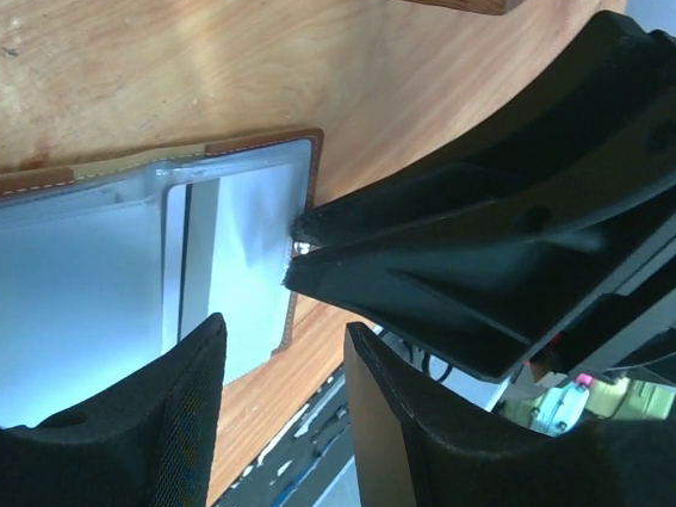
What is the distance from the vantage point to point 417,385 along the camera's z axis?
93 millimetres

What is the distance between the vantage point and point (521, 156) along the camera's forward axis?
6.62 inches

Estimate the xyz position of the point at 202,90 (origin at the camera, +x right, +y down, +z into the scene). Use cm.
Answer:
(-4.0, -4.8, 14.8)

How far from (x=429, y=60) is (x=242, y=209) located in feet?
0.436

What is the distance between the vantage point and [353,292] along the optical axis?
17.6cm

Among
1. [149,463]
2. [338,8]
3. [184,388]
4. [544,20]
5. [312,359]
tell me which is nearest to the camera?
[149,463]

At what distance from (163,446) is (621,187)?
0.116 meters

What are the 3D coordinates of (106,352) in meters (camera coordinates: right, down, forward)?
(-0.067, 0.029, 0.143)

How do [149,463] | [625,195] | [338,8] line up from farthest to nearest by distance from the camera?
[338,8] → [625,195] → [149,463]

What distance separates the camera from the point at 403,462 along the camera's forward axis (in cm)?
7.0

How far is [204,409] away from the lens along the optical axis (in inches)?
4.03

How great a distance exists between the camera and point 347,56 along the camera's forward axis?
0.646 feet

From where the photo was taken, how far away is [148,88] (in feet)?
0.438

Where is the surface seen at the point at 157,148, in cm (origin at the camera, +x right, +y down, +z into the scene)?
(-5.2, -3.0, 14.4)

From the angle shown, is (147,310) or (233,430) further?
(233,430)

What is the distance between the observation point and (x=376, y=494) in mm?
92

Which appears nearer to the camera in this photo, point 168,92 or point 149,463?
point 149,463

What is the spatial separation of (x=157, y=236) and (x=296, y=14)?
8.5 centimetres

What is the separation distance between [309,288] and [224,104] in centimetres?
6.6

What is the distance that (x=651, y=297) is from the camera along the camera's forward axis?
0.148 meters

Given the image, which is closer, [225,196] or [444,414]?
[444,414]

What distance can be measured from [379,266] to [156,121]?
0.080m

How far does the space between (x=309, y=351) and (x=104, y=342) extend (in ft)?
0.478
